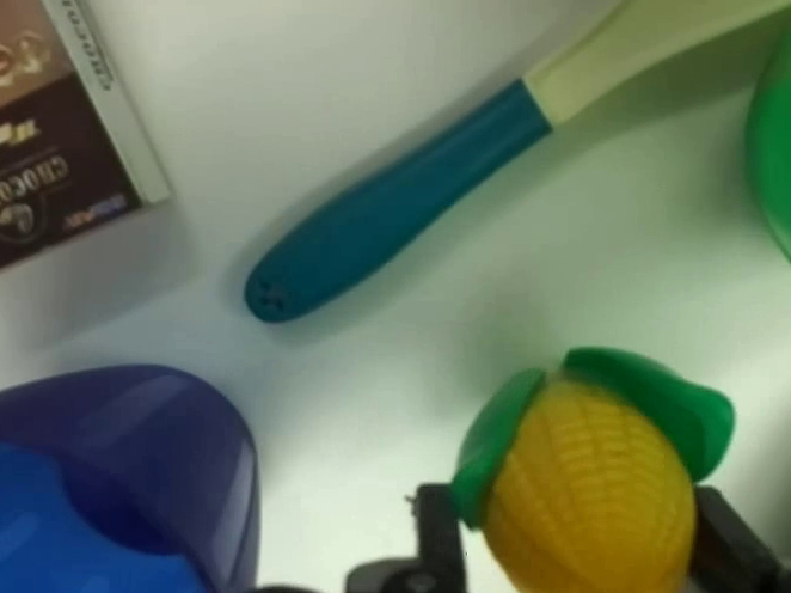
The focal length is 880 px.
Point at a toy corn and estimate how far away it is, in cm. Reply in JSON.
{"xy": [595, 439], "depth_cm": 15.2}
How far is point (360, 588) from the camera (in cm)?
13.4
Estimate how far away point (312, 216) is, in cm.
18.4
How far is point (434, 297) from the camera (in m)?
0.195
